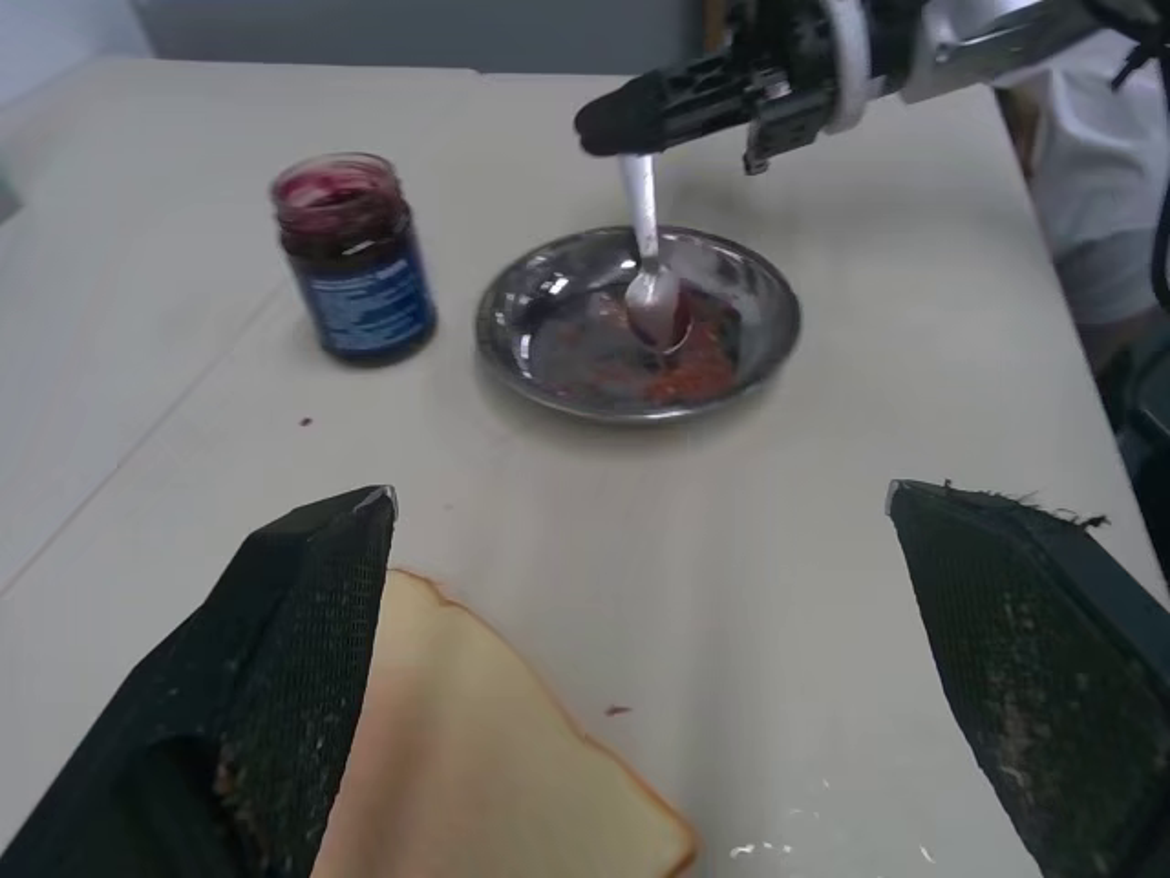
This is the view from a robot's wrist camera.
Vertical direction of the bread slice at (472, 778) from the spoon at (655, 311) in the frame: down
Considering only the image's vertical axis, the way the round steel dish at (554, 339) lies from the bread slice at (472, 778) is up.
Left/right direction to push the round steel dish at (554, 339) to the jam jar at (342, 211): left.
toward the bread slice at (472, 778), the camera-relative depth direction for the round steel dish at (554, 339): closer
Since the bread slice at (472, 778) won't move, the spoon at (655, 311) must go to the left in the image to meet it.
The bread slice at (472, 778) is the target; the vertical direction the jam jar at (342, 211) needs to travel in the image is down.
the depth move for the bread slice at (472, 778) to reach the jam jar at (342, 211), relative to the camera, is farther
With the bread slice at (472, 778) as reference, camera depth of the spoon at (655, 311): farther.
